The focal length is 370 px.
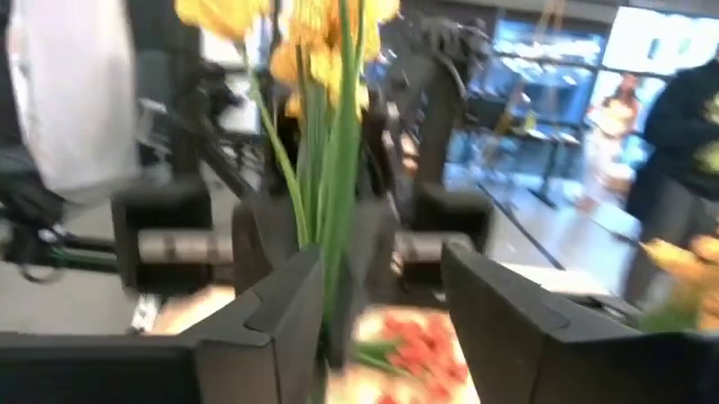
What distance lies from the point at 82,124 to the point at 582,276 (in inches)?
130.87

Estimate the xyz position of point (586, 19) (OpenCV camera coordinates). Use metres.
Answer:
(2.430, -1.893, 3.823)

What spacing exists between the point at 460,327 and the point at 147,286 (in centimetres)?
15.9

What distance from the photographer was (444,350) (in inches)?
17.45

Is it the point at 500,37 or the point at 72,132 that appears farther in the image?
the point at 500,37

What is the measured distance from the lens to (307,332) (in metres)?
0.079

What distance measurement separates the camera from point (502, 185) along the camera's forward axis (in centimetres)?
422.1

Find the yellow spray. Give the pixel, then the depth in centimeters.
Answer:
(320, 45), 13.1 centimeters

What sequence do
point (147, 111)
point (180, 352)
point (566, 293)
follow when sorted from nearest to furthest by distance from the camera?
point (180, 352) → point (566, 293) → point (147, 111)

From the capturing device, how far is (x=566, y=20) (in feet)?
12.567

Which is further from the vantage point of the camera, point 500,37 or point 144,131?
point 500,37

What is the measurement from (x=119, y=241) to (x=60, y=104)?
320.7 cm

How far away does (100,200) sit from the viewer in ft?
9.806

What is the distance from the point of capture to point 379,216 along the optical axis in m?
0.167

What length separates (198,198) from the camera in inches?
6.92

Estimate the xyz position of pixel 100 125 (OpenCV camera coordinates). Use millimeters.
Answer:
(-2041, -581, 2873)

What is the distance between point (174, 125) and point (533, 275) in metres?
0.705

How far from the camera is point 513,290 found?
0.074 meters
